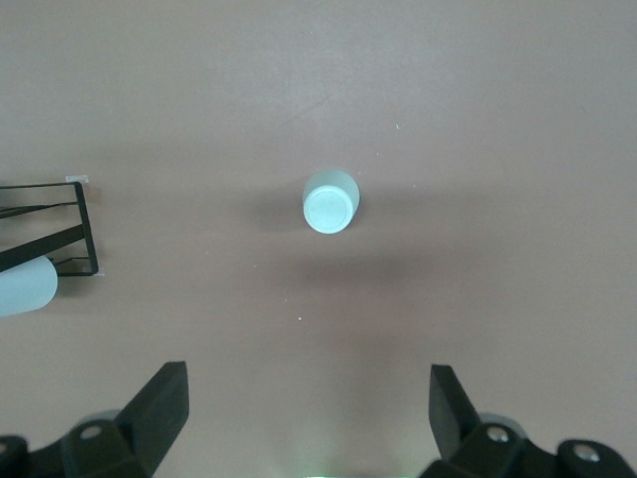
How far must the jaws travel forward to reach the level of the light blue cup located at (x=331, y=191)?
30.4 centimetres

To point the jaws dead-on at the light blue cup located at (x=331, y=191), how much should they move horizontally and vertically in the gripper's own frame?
0.4 centimetres to the right, 6.2 centimetres up

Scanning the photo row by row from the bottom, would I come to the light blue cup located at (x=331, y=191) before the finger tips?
no

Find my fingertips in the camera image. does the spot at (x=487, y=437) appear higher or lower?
lower

